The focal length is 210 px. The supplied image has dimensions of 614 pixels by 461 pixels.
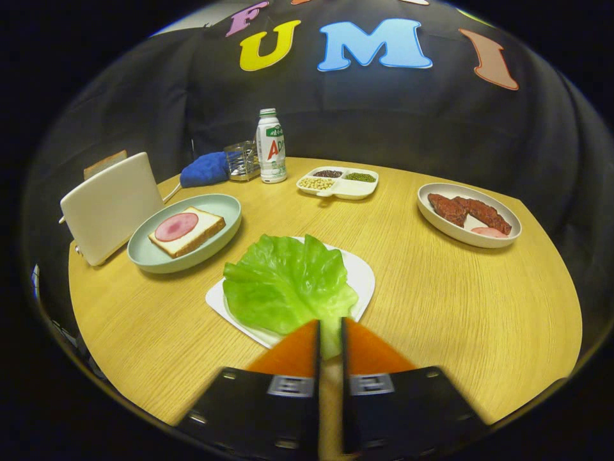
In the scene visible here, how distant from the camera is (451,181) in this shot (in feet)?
1.595

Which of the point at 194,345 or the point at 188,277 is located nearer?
the point at 194,345

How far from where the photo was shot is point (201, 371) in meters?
0.131

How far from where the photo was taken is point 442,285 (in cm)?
19.5

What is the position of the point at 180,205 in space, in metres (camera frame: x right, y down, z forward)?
(-0.264, -0.062, 0.375)

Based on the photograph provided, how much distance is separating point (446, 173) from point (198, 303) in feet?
2.197

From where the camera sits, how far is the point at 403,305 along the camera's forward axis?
0.597ft

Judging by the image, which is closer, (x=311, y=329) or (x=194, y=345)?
(x=311, y=329)

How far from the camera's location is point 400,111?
1.554 feet

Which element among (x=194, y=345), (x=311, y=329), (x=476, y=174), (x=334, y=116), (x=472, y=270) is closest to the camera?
(x=311, y=329)

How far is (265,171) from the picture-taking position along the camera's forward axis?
0.491m

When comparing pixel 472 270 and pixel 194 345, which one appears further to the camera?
pixel 472 270

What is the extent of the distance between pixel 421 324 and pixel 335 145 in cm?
63.8

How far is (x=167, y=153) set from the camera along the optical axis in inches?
35.19

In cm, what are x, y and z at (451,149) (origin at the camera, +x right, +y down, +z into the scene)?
(40.6, -27.9, 45.8)

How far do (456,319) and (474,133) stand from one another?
1.931 feet

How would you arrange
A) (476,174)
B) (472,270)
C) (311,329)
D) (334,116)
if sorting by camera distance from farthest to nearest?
(334,116) > (476,174) > (472,270) > (311,329)

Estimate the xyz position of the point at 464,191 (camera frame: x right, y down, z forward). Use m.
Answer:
(0.334, -0.104, 0.353)

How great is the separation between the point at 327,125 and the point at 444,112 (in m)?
0.376

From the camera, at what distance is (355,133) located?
580 mm

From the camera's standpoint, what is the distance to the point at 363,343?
0.326ft

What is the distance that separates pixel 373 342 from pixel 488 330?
0.155 m

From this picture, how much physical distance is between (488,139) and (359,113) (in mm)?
403
